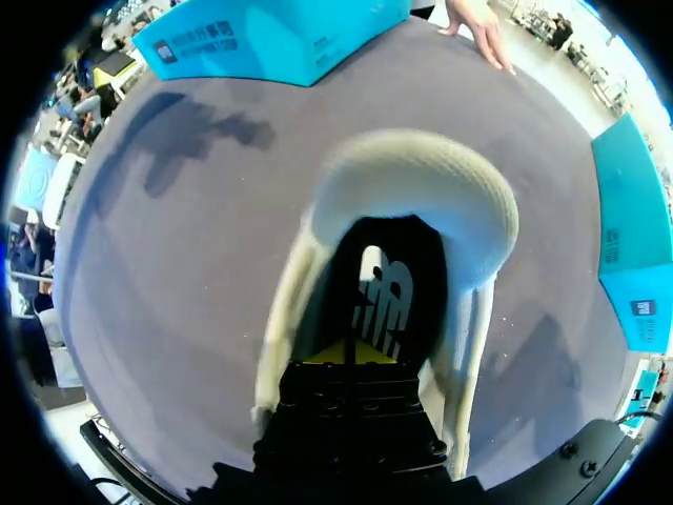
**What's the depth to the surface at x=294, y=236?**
Depth: 15.0 centimetres.

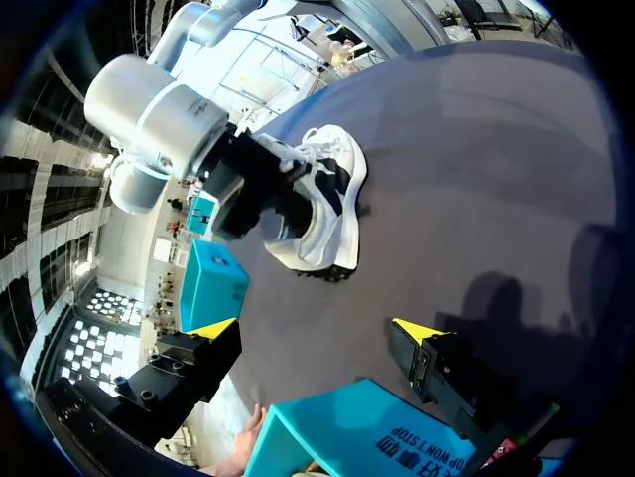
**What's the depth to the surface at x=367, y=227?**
Depth: 29.9 centimetres.

